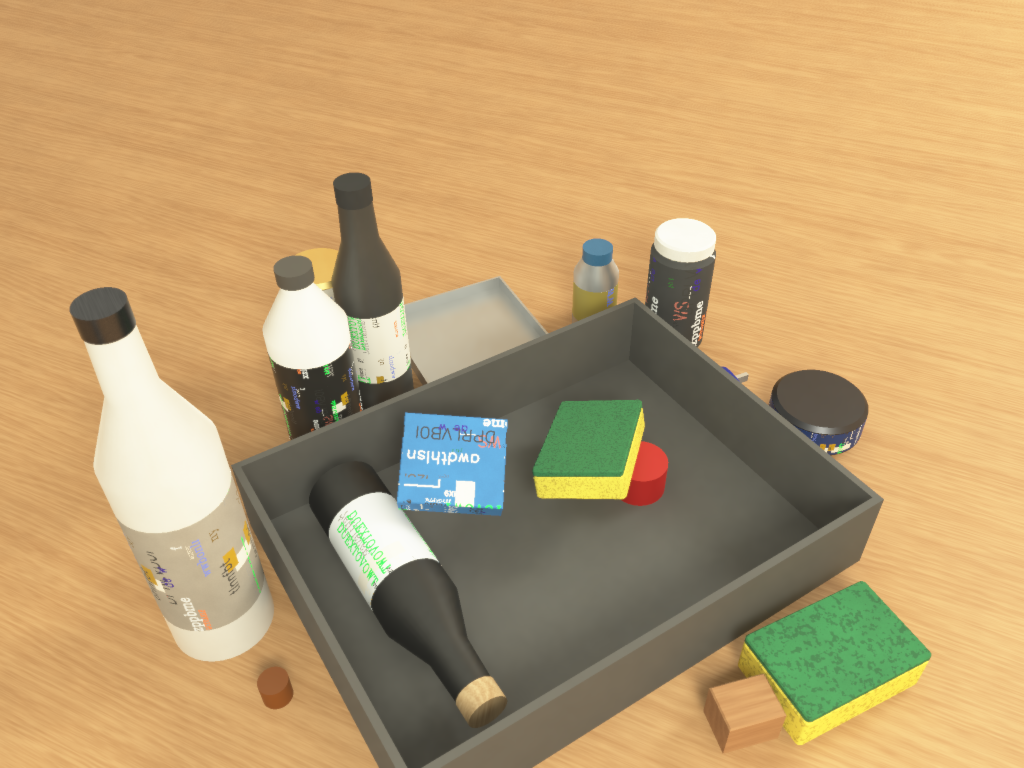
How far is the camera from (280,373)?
0.748m

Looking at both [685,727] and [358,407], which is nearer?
[685,727]

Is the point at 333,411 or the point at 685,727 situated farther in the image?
the point at 333,411

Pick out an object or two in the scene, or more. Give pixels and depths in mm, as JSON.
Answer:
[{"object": "block", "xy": [744, 713], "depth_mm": 597}]

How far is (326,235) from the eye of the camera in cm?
109.0

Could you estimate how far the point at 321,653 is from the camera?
65.3 centimetres

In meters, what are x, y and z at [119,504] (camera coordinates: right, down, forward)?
(-0.240, 0.074, 0.555)

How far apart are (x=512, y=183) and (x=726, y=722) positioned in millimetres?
768

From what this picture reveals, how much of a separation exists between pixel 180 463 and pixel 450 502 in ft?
0.684

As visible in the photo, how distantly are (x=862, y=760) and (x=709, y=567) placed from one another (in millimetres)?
174

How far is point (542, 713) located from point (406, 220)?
2.289 ft

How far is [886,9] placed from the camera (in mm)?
1606

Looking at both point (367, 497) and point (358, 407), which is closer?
point (367, 497)

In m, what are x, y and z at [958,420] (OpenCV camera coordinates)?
(0.415, 0.034, 0.843)

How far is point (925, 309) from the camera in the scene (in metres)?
0.968

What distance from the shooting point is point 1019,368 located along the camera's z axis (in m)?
0.896

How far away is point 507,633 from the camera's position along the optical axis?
0.679 m

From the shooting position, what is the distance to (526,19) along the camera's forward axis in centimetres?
159.5
